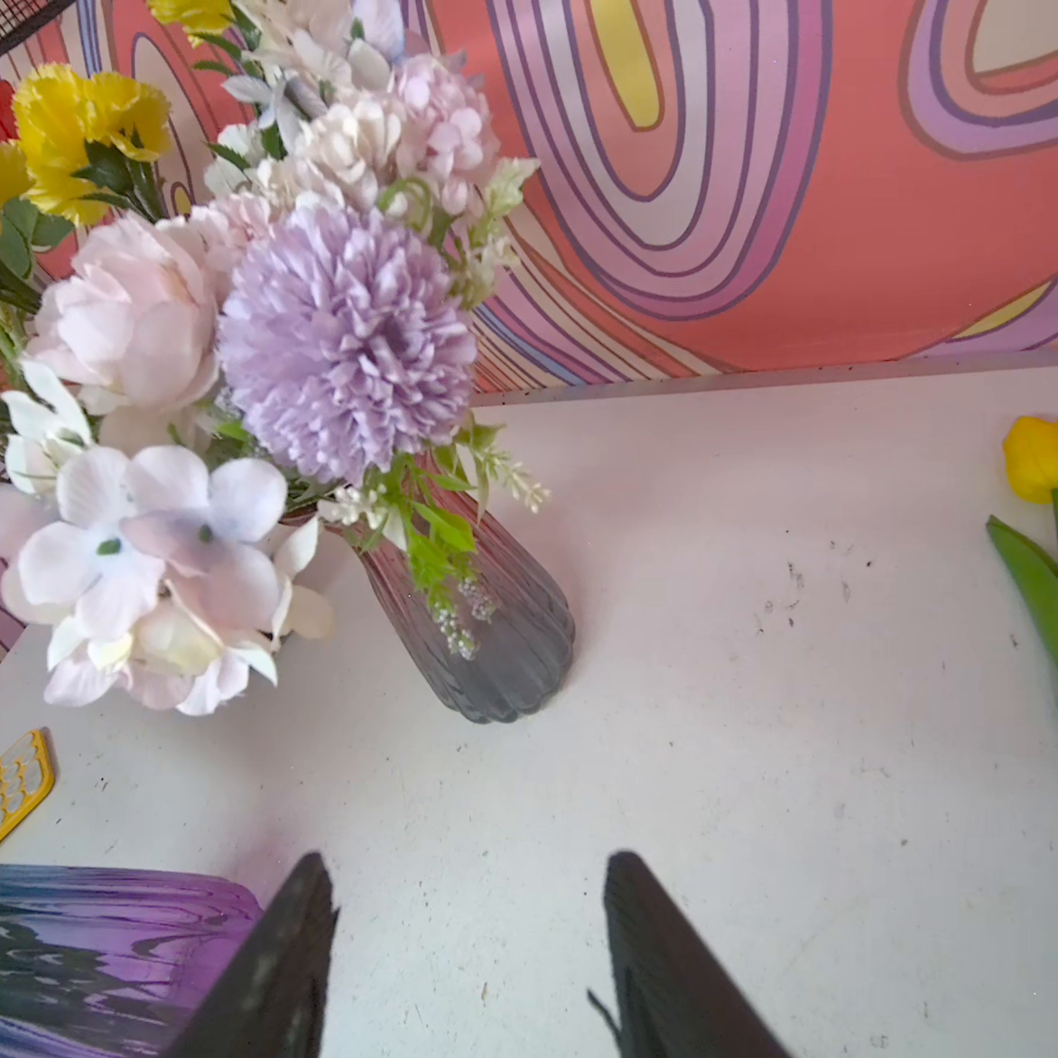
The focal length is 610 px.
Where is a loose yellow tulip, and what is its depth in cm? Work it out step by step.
Position in the image: (1049, 459)
Opposite edges: (1040, 418), (1056, 490)
Apparent size = √((1056 - 1040)² + (490 - 418)²) = 74 px
Actual size ≈ 3.9 cm
Distance from the camera = focal length × actual size / apparent size = 610 × 3.9 / 74 = 32.1 cm
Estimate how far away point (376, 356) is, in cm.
14.0
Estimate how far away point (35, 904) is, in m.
0.280
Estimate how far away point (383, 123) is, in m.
0.154
